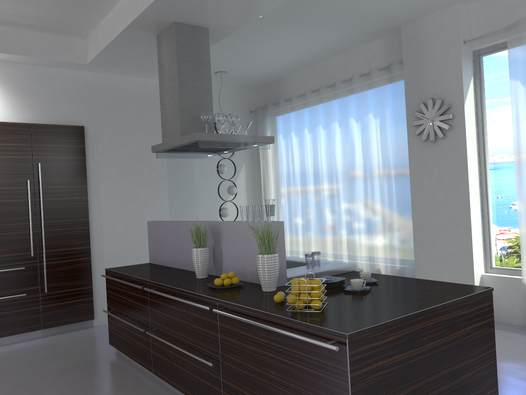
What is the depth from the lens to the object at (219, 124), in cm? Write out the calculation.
Edge pixels: (220, 112), (220, 133)
True size across the line of sight: about 20.2 cm
Apparent size = 133 - 112 = 21 px
Focal length: about 460 px
Distance from the camera = focal length * true size / apparent size = 460 * 20.2 / 21 = 442.5 cm
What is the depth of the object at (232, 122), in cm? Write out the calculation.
Edge pixels: (233, 114), (233, 134)
True size across the line of sight: about 19.9 cm
Apparent size = 134 - 114 = 20 px
Distance from the camera = focal length * true size / apparent size = 460 * 19.9 / 20 = 457.7 cm
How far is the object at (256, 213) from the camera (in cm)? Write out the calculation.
Edge pixels: (256, 205), (257, 221)
True size across the line of sight: about 12.0 cm
Apparent size = sqrt((257 - 256)^2 + (221 - 205)^2) = 16 px
Distance from the camera = focal length * true size / apparent size = 460 * 12.0 / 16 = 345.0 cm
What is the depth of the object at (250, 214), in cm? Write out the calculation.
Edge pixels: (250, 205), (250, 221)
True size across the line of sight: about 12.2 cm
Apparent size = 221 - 205 = 16 px
Distance from the camera = focal length * true size / apparent size = 460 * 12.2 / 16 = 350.8 cm
